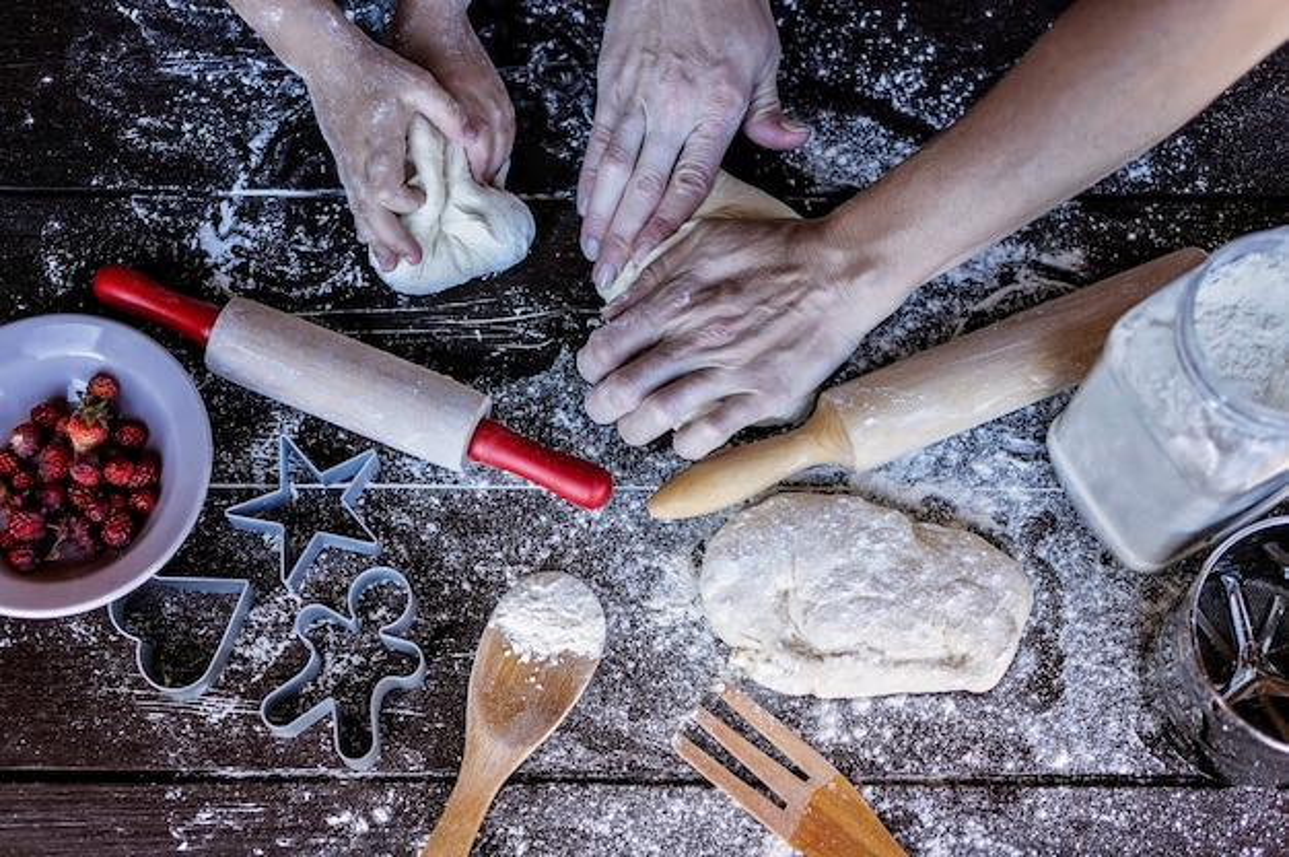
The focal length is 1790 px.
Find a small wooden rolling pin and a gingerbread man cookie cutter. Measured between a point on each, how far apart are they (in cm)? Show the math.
Small wooden rolling pin: pixel (929, 392), depth ≈ 95.9 cm
Gingerbread man cookie cutter: pixel (320, 660), depth ≈ 98.1 cm
Offset in the image plane ≈ 36.2 cm
Depth offset = 98.1 - 95.9 = 2.2 cm
Straight-line distance = √(offset in the image plane² + depth offset²) = √(36.2² + 2.2²) = 36.3 cm
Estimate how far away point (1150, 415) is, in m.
0.881
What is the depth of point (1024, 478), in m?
1.008
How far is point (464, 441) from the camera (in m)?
0.953
